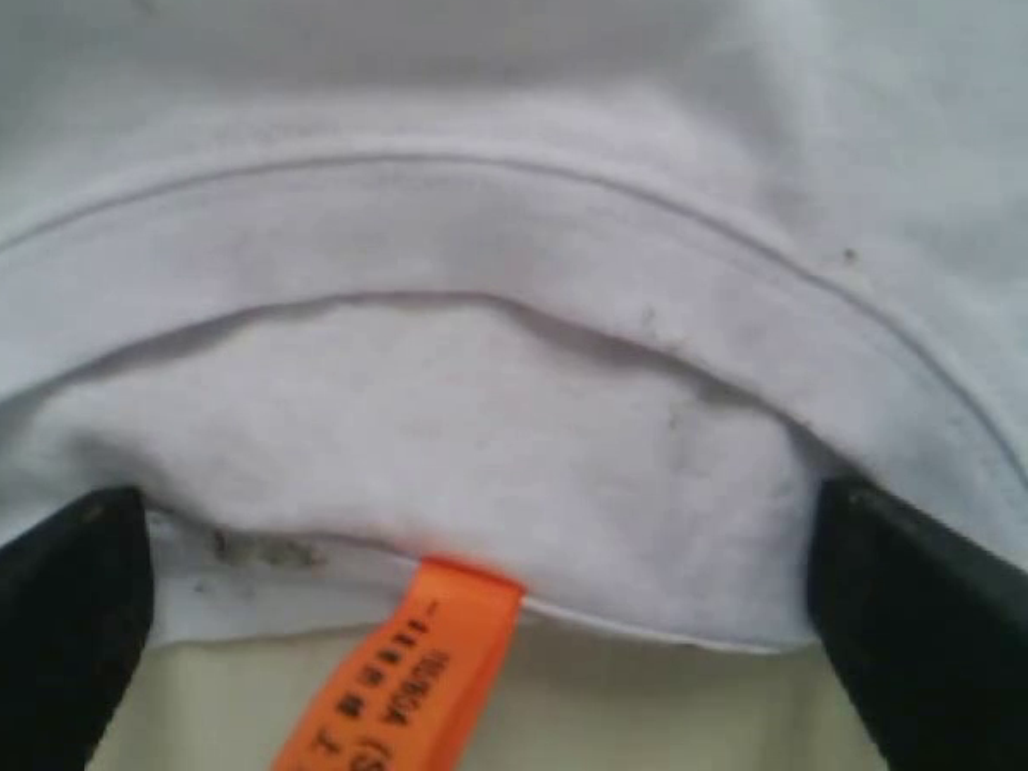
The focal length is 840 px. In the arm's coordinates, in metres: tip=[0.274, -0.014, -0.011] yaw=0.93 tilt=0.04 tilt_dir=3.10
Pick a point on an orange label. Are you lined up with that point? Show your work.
Orange label: pixel (391, 677)
Spot straight below the gripper: (485, 545)
Gap right in the image ≈ -0.009 m
Gap up in the image ≈ 0.004 m
Image right, in the arm's axes = (cos(yaw), sin(yaw)) = (cos(0.93), sin(0.93)) = (0.598, 0.802)
Image up, in the arm's axes = (-sin(yaw), cos(yaw)) = (-0.802, 0.598)
Move = gap right × image right + gap up × image up = -0.009 × (0.598, 0.802) + 0.004 × (-0.802, 0.598) = (-0.009, -0.005) m
Goal = tip + move = (0.274, -0.014) + (-0.009, -0.005) = (0.265, -0.019) m
Length of the move = √((-0.009)² + (-0.005)²) = 0.010 m
Lined up (within 0.02 m)? 0.010 < 0.02, so yes
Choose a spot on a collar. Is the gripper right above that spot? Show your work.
Collar: pixel (443, 221)
Spot straight below the gripper: (485, 545)
Gap right in the image ≈ -0.005 m
Gap up in the image ≈ 0.045 m
Image right, in the arm's axes = (cos(yaw), sin(yaw)) = (cos(0.93), sin(0.93)) = (0.598, 0.802)
Image up, in the arm's axes = (-sin(yaw), cos(yaw)) = (-0.802, 0.598)
Move = gap right × image right + gap up × image up = -0.005 × (0.598, 0.802) + 0.045 × (-0.802, 0.598) = (-0.039, 0.023) m
Goal = tip + move = (0.274, -0.014) + (-0.039, 0.023) = (0.235, 0.009) m
Length of the move = √((-0.039)² + 0.023²) = 0.045 m
Lined up (within 0.02 m)? 0.045 ≥ 0.02, so no
